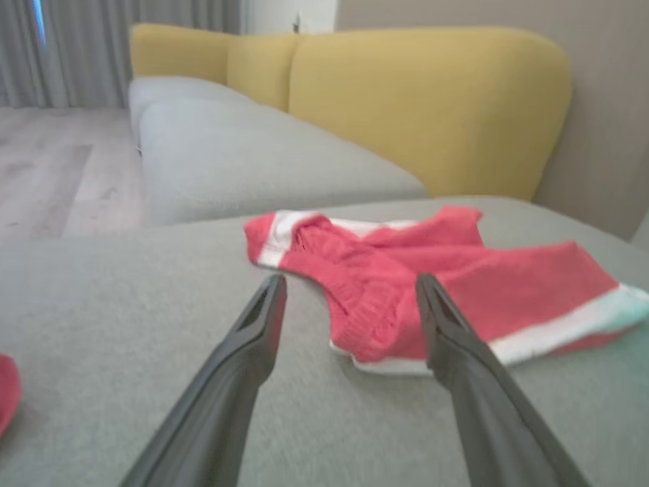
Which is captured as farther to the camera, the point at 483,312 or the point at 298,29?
the point at 298,29

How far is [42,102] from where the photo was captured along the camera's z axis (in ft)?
8.993

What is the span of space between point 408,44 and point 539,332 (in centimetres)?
88.7

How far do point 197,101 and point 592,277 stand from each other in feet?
4.452

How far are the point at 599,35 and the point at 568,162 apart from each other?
0.289m

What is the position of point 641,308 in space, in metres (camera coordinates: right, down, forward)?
(0.270, 0.055, 0.253)

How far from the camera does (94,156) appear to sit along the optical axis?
1735 millimetres

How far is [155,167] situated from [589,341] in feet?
2.621

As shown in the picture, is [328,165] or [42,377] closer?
[42,377]

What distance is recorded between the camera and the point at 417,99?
0.833m

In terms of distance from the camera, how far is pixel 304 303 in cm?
24.6

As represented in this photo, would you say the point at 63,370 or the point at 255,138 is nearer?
the point at 63,370

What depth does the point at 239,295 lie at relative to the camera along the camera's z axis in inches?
9.83

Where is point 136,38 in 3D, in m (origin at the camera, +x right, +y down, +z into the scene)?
(-1.221, -1.334, 2.240)

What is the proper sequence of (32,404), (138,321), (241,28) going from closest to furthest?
(32,404)
(138,321)
(241,28)

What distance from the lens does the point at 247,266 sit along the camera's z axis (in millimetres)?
286

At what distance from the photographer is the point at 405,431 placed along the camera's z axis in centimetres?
16.4

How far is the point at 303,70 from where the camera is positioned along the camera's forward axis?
1417 millimetres

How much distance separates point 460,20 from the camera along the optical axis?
3.482 feet

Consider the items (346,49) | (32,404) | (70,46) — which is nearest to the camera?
(32,404)

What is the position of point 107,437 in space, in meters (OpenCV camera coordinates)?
(-0.100, 0.089, 0.151)

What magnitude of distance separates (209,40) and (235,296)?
2.621 m

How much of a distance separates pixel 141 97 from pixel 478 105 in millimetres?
1515
